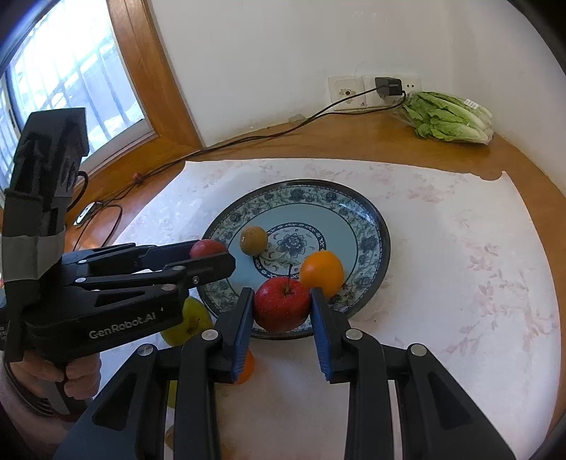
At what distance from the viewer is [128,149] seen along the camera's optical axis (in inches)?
17.68

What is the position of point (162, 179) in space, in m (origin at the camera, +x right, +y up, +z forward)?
(-0.272, 0.136, 0.423)

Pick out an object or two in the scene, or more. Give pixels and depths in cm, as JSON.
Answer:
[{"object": "blue patterned plate", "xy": [368, 226], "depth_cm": 18.8}]

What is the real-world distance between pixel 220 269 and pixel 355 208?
0.14 m

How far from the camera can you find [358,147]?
1.062ft

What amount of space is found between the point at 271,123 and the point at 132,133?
430mm

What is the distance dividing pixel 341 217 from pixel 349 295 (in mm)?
86

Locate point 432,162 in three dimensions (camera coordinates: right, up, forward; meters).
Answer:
(0.226, 0.117, 0.259)

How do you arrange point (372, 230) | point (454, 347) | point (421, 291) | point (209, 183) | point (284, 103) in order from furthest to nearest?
point (284, 103)
point (209, 183)
point (372, 230)
point (421, 291)
point (454, 347)

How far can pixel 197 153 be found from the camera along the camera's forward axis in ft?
1.54

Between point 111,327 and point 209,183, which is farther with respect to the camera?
point 209,183

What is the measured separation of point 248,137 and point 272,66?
0.18 meters

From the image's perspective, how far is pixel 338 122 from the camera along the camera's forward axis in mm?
409

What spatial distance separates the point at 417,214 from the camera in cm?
19.6

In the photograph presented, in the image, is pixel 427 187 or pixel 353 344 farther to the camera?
pixel 427 187

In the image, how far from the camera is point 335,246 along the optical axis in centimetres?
19.0

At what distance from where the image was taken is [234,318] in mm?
91

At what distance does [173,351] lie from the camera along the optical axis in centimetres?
7.0
